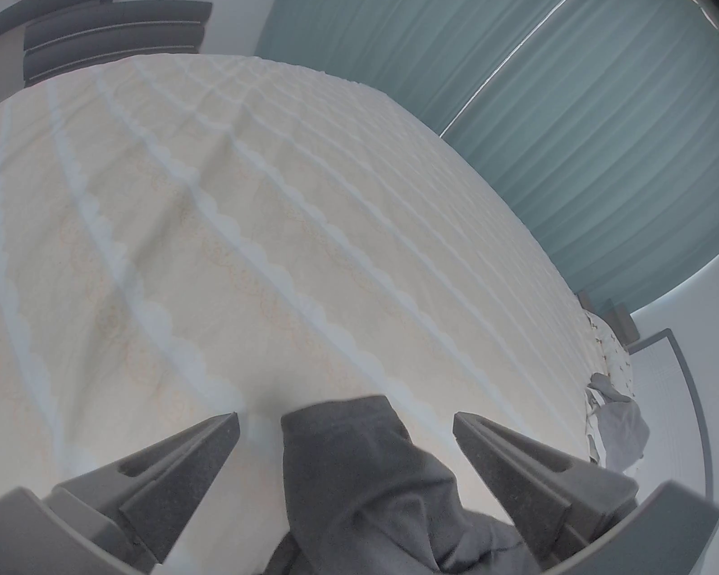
The spot at (x=409, y=150) is it farther from camera than the spot at (x=328, y=314)?
[a] Yes
[b] No
[a]
The spot at (x=368, y=321) is it farther from camera than the spot at (x=496, y=252)?
[a] No
[b] Yes
[a]
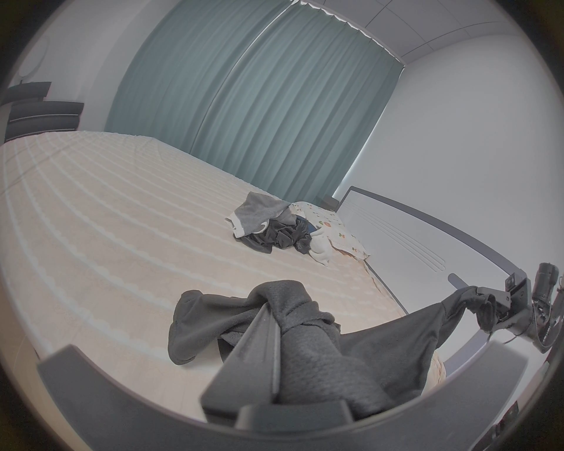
The spot at (x=178, y=207) is it farther from camera than the spot at (x=276, y=94)?
[a] Yes
[b] No
[b]
The spot at (x=144, y=235) is it farther from camera than the spot at (x=406, y=227)?
[a] Yes
[b] No
[b]
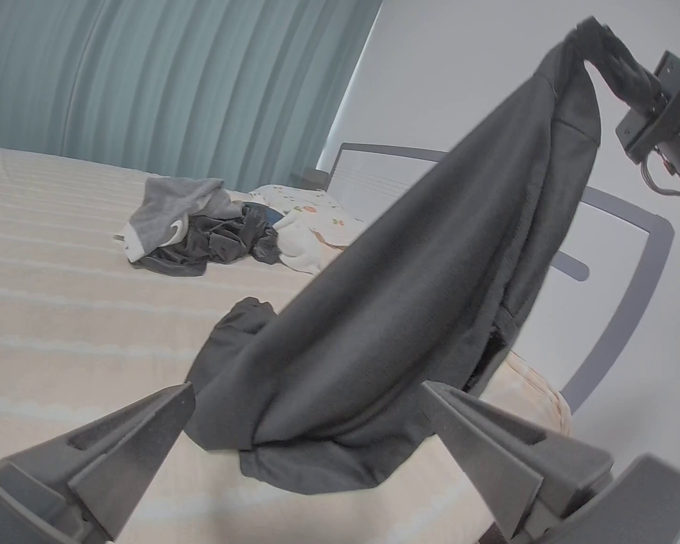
The spot at (x=141, y=305) is it farther from camera than the spot at (x=380, y=144)?
[a] No
[b] Yes
[a]
The spot at (x=207, y=123) is it farther from camera than the spot at (x=294, y=419)?
[a] Yes
[b] No
[a]
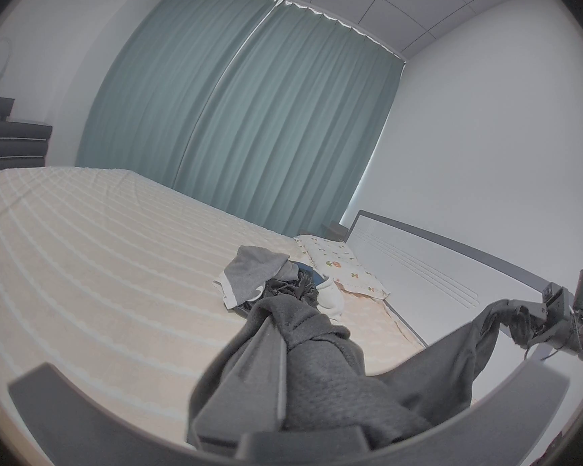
The spot at (x=213, y=170) is it farther from camera than the spot at (x=384, y=245)?
[a] Yes
[b] No
[a]
